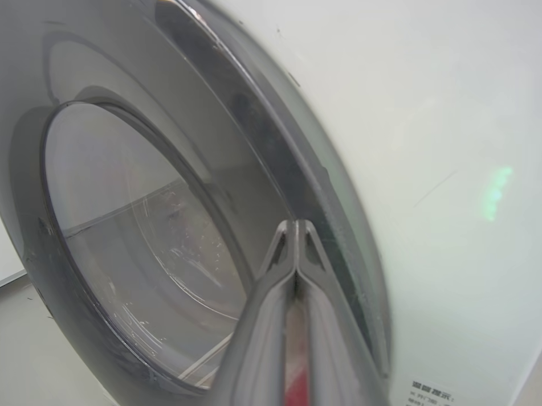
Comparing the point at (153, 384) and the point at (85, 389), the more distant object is the point at (85, 389).
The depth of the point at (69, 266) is 13.3 inches.
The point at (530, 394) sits 19.7 inches from the camera.
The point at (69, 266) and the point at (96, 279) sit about 1.4 inches from each other.
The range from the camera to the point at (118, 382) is 12.3 inches.
